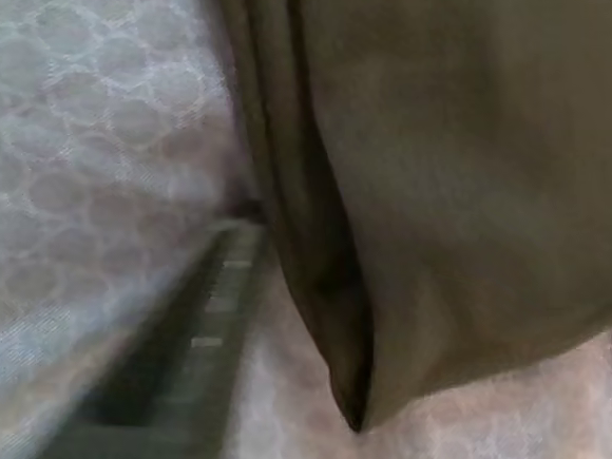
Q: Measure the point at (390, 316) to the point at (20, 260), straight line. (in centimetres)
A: Close to 5.2cm.
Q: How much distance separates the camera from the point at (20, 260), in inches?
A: Its depth is about 3.8in.
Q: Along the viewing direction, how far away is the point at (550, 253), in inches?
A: The depth is 4.4in.
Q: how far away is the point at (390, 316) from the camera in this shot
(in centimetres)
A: Somewhere near 10.4cm.
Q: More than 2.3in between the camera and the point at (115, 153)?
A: yes
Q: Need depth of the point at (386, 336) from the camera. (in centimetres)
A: Around 10.3cm.
